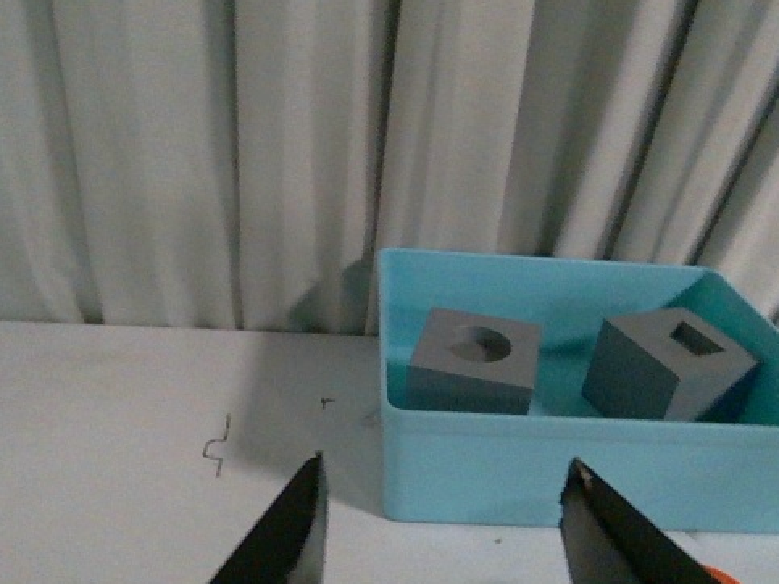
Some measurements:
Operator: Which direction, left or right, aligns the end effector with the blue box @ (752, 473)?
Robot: It's right for the blue box @ (752, 473).
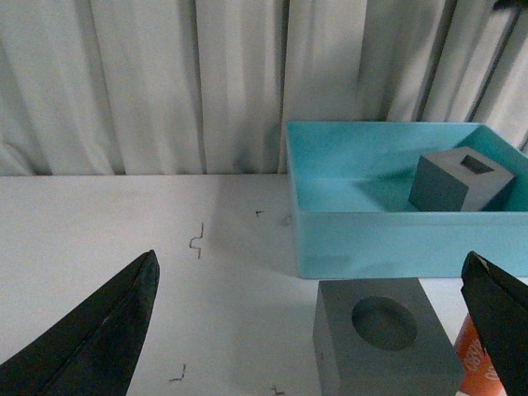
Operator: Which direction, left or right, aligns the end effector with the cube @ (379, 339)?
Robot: It's right for the cube @ (379, 339).
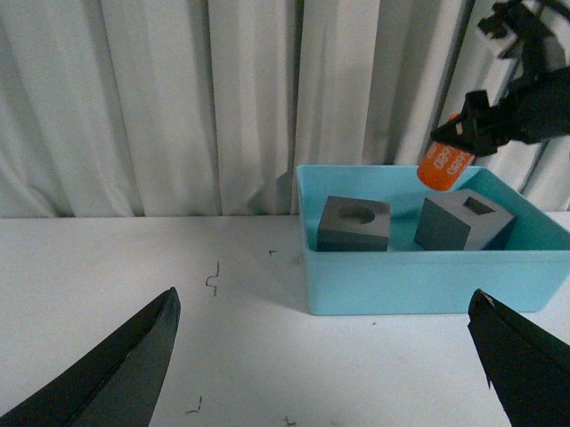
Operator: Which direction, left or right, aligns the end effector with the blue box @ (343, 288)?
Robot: It's right for the blue box @ (343, 288).
